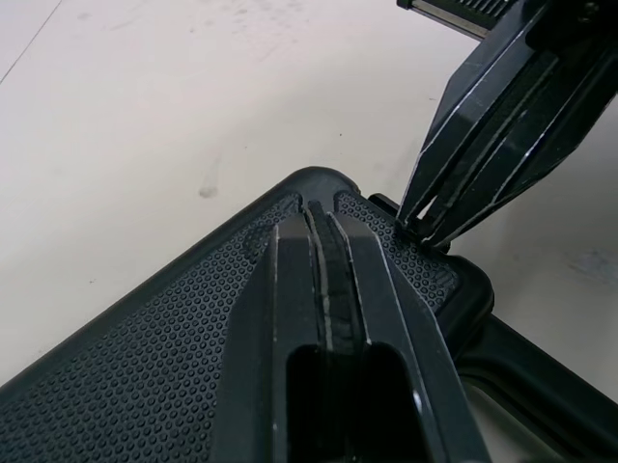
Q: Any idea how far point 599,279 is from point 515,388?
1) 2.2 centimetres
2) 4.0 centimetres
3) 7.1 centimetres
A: 3
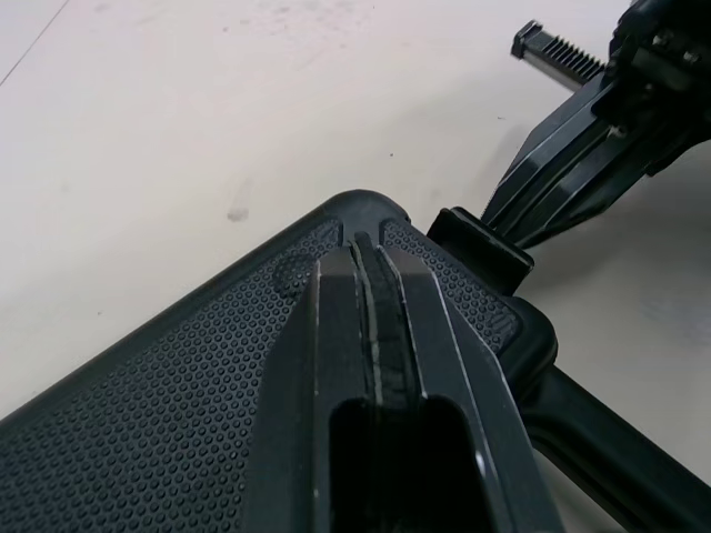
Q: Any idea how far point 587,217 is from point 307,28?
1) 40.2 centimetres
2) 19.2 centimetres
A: 2
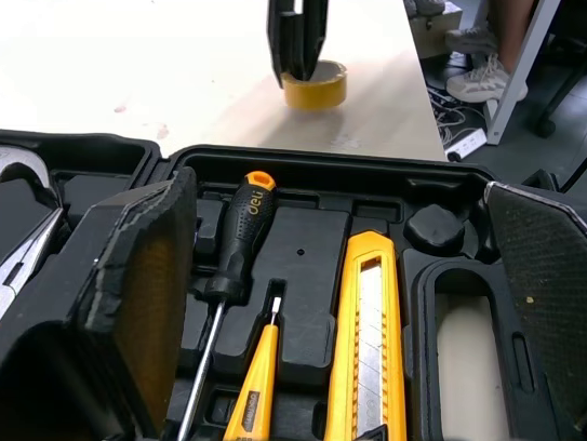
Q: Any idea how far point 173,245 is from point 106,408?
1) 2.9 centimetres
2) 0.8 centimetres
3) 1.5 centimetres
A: 1
